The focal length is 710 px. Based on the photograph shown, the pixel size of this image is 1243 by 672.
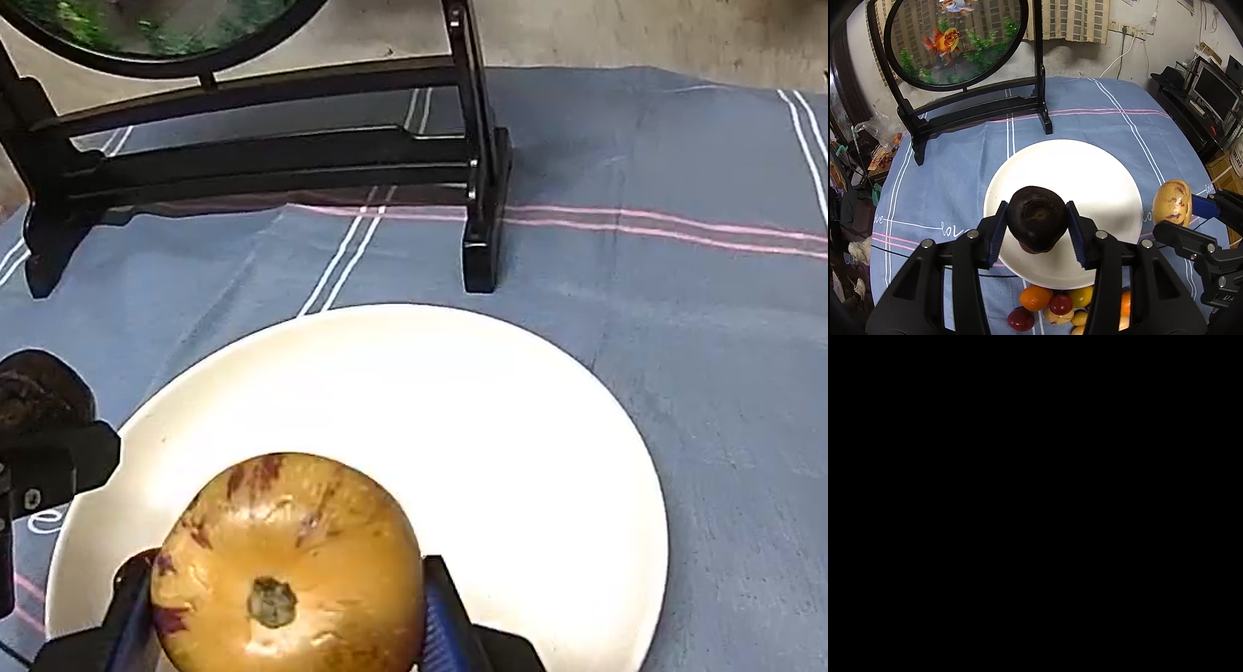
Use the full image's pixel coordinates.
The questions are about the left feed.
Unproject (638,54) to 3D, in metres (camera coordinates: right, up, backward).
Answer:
(0.350, 0.423, -0.964)

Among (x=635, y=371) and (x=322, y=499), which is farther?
(x=635, y=371)

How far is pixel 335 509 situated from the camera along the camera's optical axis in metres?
0.103

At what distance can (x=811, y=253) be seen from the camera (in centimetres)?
35.2

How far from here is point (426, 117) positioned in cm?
54.8

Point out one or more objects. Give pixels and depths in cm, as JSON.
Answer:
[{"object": "dark fruit", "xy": [27, 390], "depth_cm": 16.8}]

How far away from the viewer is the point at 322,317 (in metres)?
0.353

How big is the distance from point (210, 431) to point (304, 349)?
63mm

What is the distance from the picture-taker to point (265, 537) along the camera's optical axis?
0.323 ft

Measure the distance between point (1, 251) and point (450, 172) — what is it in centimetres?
38.7

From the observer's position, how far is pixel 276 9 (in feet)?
1.249

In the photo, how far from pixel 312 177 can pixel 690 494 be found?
311 mm

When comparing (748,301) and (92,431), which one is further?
(748,301)

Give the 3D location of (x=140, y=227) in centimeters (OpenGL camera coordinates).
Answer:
(-20.9, 8.8, -51.4)

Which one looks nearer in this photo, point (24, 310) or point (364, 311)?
point (364, 311)

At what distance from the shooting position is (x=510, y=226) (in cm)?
43.2

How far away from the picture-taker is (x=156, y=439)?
1.067 ft

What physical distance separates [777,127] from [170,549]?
0.489 m
